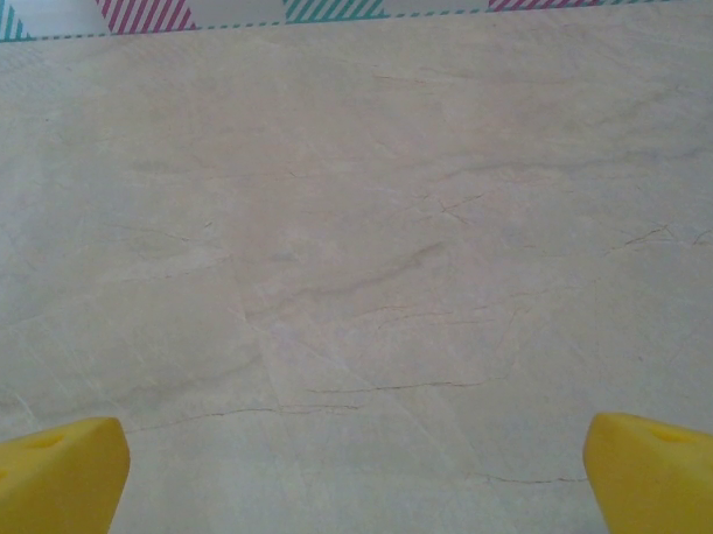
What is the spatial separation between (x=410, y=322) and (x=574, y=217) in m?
0.10

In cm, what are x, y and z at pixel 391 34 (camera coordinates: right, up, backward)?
(2.7, 18.0, -35.3)

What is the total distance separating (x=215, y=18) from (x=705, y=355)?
42.1 centimetres

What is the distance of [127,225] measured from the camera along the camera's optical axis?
0.800 ft

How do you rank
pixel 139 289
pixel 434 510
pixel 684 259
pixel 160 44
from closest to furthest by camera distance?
1. pixel 434 510
2. pixel 684 259
3. pixel 139 289
4. pixel 160 44

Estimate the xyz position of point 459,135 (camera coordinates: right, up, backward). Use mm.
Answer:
(59, 76, -266)

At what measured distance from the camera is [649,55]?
0.30m

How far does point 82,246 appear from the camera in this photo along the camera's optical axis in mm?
237

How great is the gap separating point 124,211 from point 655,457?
25.9 cm

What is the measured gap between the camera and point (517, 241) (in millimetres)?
213

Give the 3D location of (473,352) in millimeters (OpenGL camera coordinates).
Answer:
(46, -34, -180)

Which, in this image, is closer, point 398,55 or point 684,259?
point 684,259

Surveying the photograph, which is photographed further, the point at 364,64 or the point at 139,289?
the point at 364,64

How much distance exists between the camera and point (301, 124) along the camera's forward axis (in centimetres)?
28.9

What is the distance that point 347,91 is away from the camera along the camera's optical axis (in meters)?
0.31

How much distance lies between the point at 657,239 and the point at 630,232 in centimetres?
1.1

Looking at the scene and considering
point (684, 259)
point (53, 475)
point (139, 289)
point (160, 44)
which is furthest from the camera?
point (160, 44)

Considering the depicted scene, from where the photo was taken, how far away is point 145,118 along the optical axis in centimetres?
31.1

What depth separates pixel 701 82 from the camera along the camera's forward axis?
274 millimetres

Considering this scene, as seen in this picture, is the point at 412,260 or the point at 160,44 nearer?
the point at 412,260

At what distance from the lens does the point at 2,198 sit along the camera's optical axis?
0.27m

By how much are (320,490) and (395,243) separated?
0.11 metres

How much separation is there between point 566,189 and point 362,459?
0.537 ft
